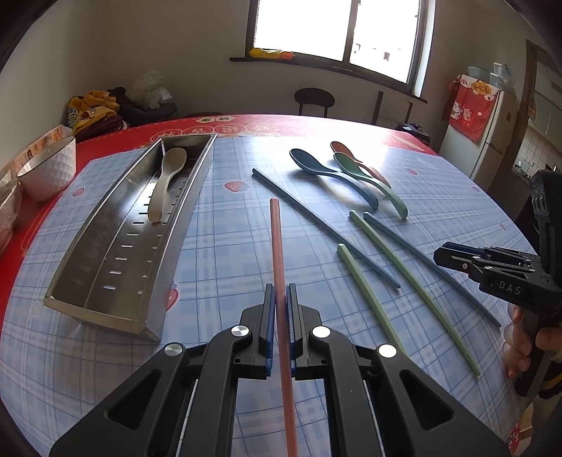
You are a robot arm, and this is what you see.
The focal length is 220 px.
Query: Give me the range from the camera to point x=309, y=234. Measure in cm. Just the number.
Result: 20.6
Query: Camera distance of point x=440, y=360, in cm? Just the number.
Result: 11.5
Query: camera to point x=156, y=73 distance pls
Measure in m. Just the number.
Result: 0.692
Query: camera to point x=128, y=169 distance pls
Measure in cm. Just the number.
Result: 19.7
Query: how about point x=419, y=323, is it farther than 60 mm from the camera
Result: yes
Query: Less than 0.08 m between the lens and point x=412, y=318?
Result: no
